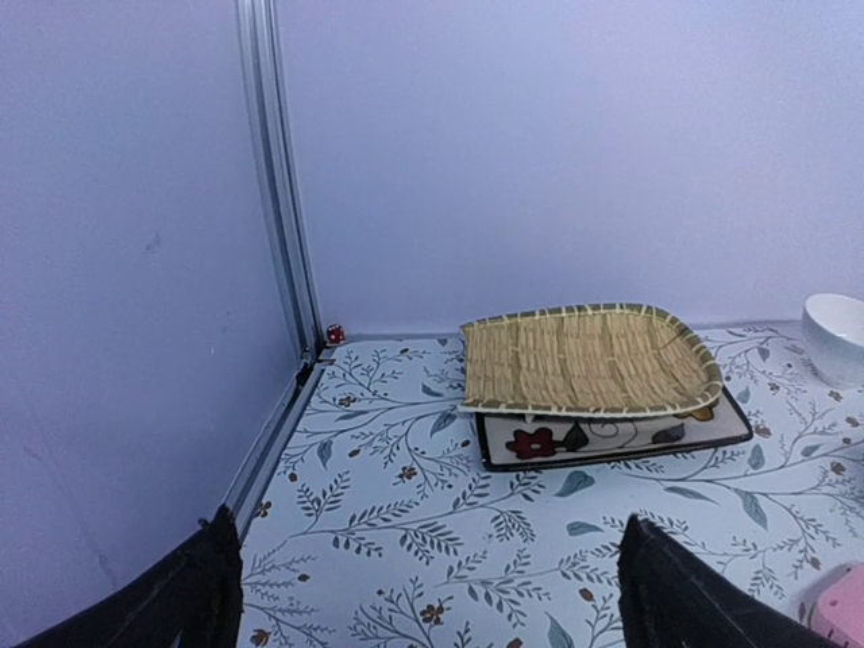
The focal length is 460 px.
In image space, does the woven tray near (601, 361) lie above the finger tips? yes
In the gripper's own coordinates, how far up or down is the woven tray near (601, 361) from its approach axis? 4.5 inches down
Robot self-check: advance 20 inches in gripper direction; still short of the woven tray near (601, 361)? no
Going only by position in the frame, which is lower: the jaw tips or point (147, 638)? point (147, 638)
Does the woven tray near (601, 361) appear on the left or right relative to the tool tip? right
